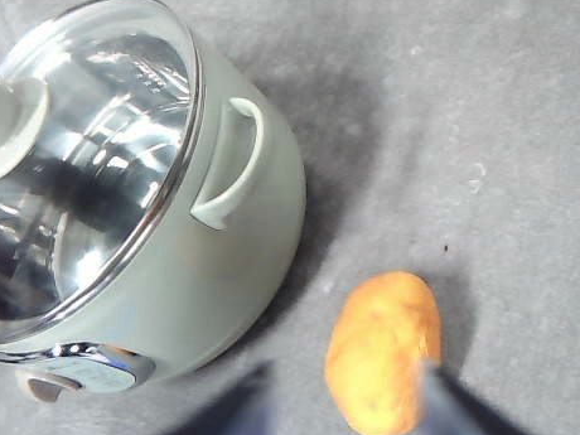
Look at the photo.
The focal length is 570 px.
Q1. What about the potato, within 30 cm of the jaw tips? Write 1 for yes and 0 for no.
A1. 1

